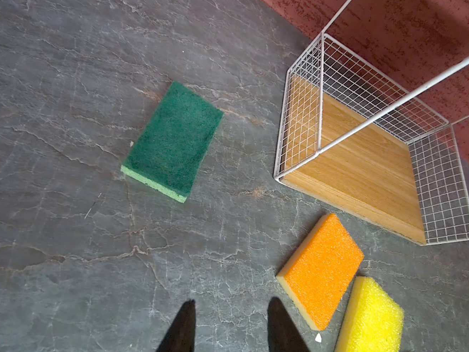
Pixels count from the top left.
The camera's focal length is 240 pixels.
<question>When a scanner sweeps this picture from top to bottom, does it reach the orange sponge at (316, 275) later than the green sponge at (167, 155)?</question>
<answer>yes</answer>
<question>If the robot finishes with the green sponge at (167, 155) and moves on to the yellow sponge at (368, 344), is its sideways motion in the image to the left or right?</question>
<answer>right</answer>
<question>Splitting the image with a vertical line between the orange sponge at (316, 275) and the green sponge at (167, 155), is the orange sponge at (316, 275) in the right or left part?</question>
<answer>right</answer>
